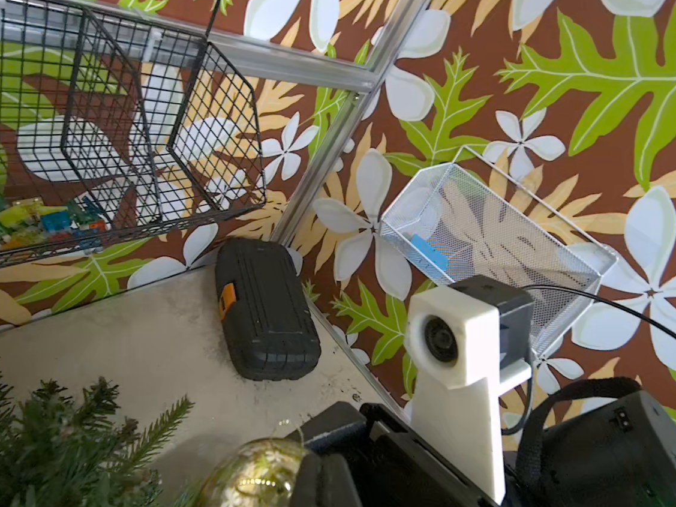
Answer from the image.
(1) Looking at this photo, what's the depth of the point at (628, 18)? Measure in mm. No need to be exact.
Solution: About 499 millimetres
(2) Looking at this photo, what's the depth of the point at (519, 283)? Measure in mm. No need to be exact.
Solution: About 634 millimetres
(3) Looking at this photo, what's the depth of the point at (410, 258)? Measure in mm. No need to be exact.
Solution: About 597 millimetres
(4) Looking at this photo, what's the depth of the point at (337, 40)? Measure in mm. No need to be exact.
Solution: About 584 millimetres
